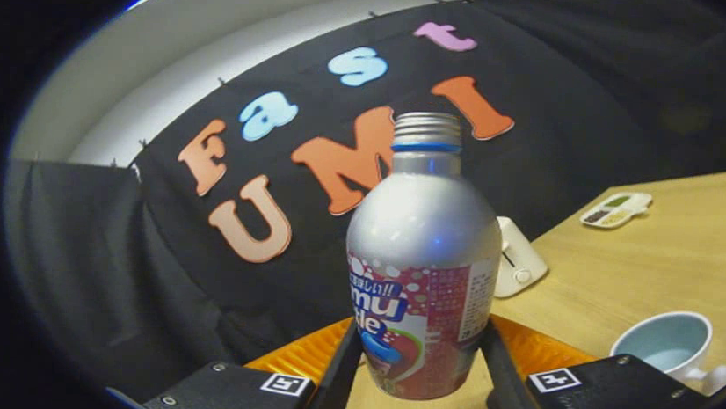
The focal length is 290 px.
**I'm checking: the silver metal bottle at column 421, row 243 further than 13 centimetres from the camera? Return a boolean.**
False

**I'm checking: the orange ribbed coaster at column 544, row 350 further than 4 centimetres from the camera? Return a boolean.**
True

**I'm checking: point column 240, row 46 further than 170 centimetres from the camera? Return a boolean.**
False

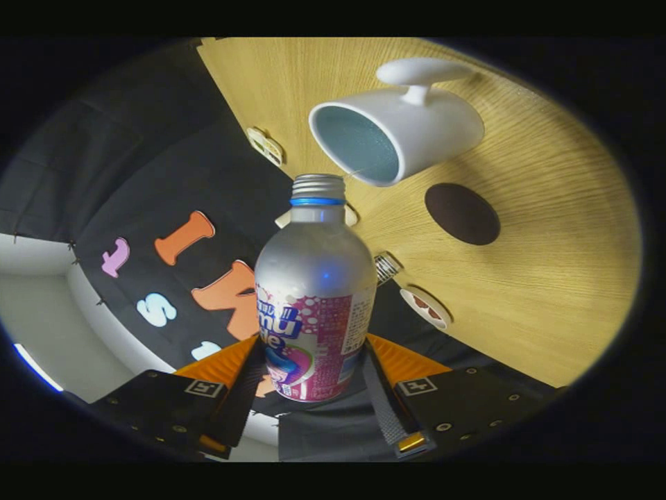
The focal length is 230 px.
**I'm checking: the coaster at column 462, row 213 further than 44 centimetres from the camera? Return a boolean.**
False

**I'm checking: the bottle at column 315, row 292 further than 14 centimetres from the camera? Return a boolean.**
False

**I'm checking: the cup at column 411, row 125 further than 5 centimetres from the camera? Return a boolean.**
True

